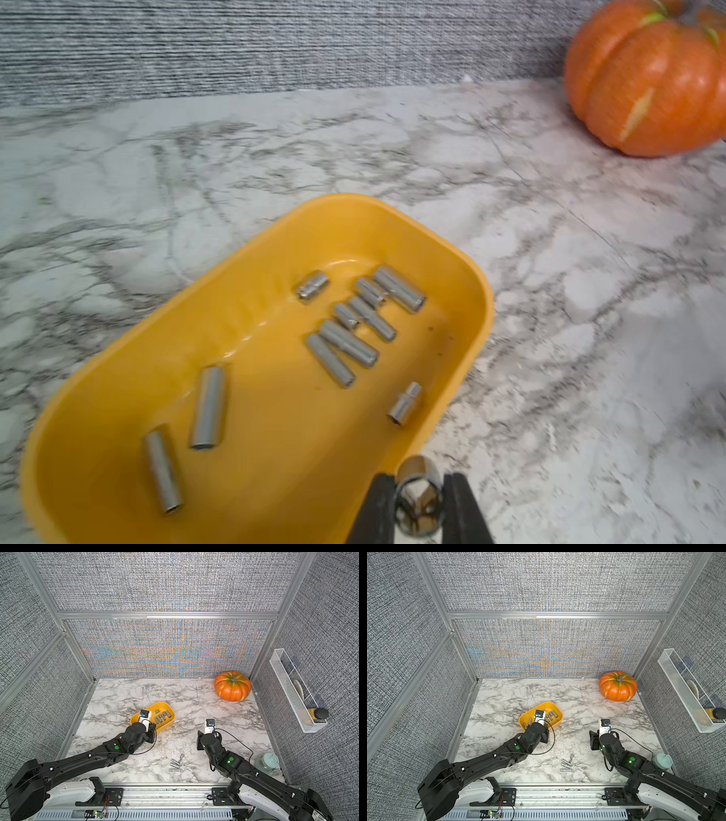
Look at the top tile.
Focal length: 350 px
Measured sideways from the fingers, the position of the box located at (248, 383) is 111 mm to the left.
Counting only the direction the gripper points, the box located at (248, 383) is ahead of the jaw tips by 120 mm.
